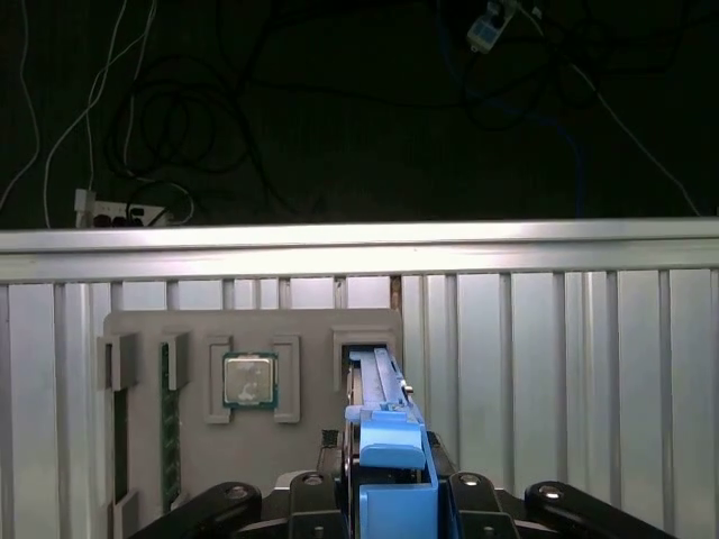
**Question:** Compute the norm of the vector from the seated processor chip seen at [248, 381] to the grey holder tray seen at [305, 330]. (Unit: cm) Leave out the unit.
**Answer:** 5.0

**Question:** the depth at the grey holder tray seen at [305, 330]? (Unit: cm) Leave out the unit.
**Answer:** 31.0

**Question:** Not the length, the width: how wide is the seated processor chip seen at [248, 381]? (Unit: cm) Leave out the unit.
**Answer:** 3.6

